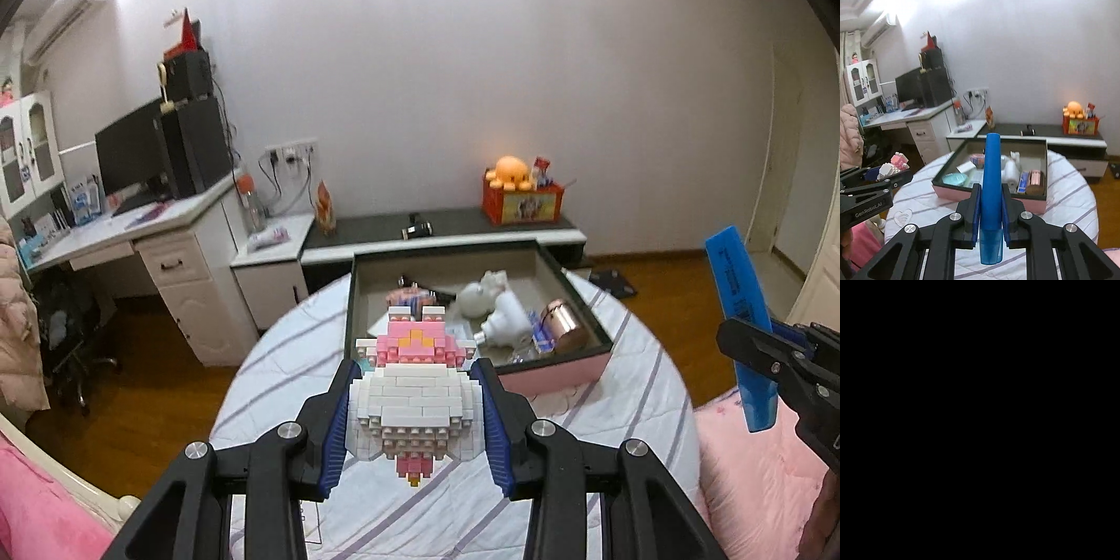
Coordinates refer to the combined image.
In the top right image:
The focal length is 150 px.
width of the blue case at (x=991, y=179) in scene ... 1.5cm
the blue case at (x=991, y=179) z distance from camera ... 11.4cm
